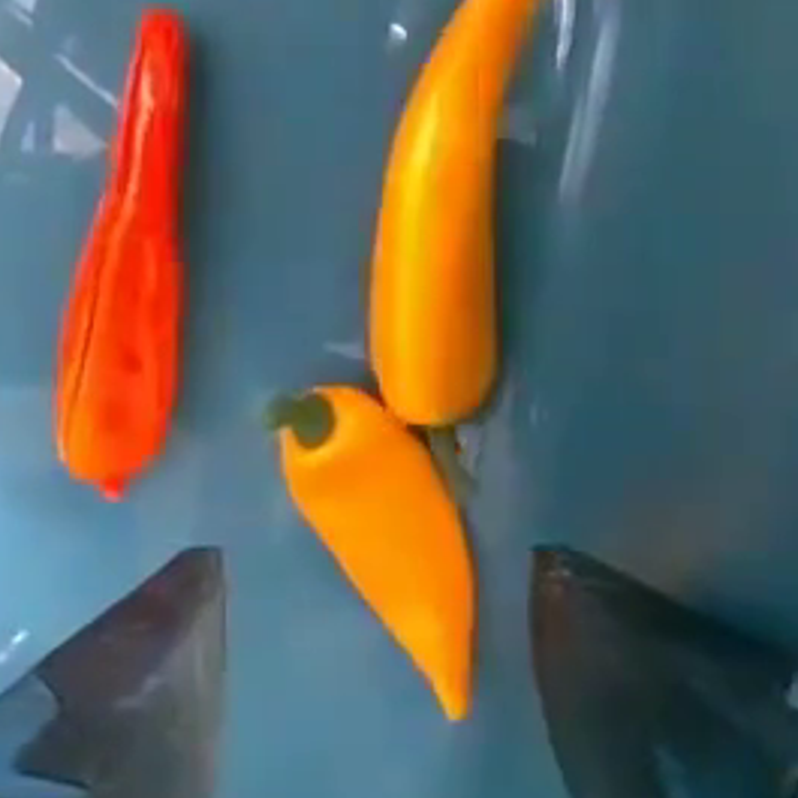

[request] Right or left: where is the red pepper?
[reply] Left.
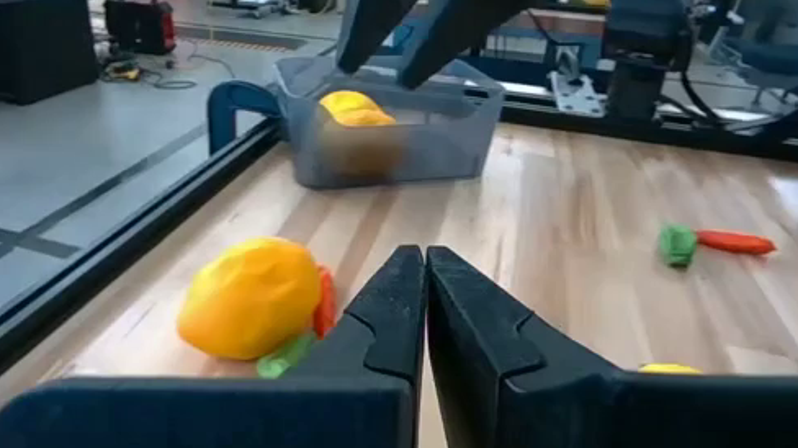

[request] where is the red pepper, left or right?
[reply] Right.
